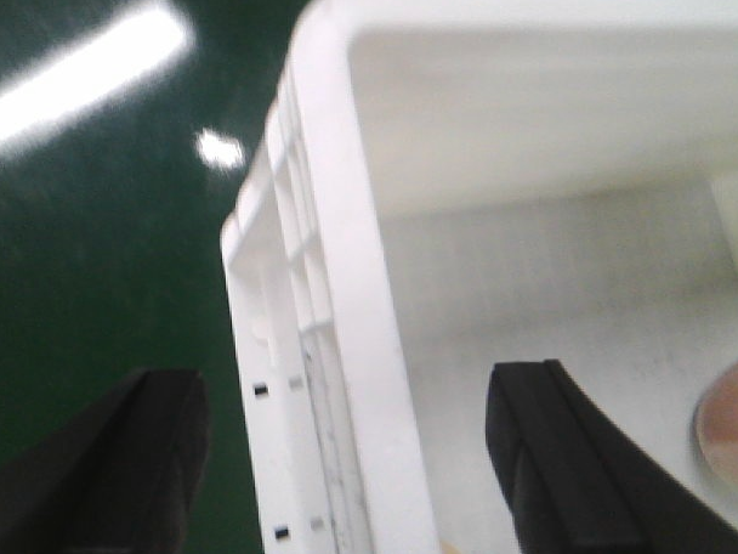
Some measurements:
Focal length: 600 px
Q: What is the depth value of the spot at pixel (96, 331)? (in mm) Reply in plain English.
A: 341 mm or so.
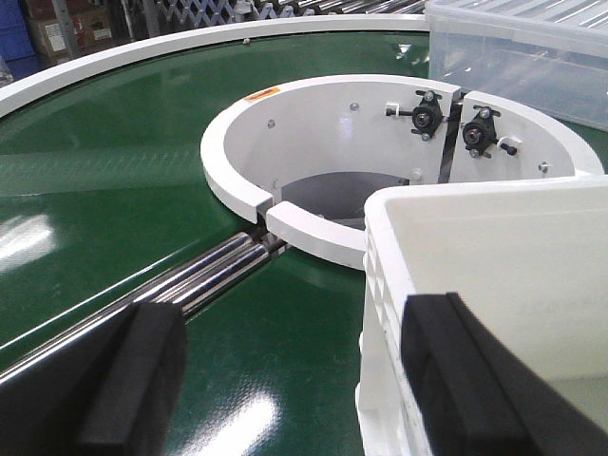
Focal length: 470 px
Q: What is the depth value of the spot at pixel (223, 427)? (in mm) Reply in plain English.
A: 432 mm or so.
